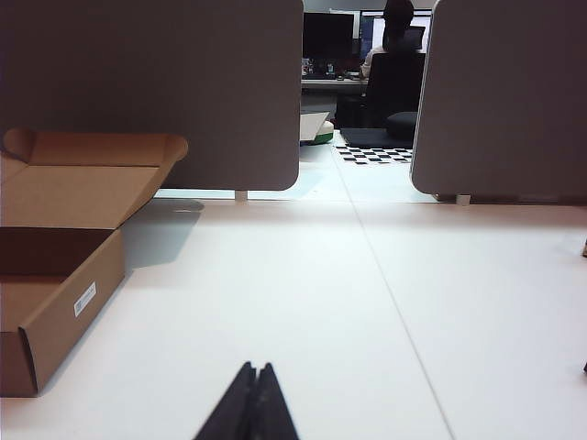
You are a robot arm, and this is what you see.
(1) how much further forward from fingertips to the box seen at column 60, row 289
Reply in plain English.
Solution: To be level with the box seen at column 60, row 289, the gripper must still advance 20.1 centimeters.
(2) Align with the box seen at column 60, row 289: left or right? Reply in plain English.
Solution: To grasp the box seen at column 60, row 289, the jaws have to slide left.
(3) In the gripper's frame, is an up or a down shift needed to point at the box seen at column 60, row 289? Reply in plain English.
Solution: To aim directly at the box seen at column 60, row 289, the end effector must shift, in its own frame, down.
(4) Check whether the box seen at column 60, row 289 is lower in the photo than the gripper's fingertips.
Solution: No.
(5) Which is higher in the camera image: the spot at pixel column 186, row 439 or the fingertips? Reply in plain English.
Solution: In the camera image, the fingertips appear higher than the spot at pixel column 186, row 439.
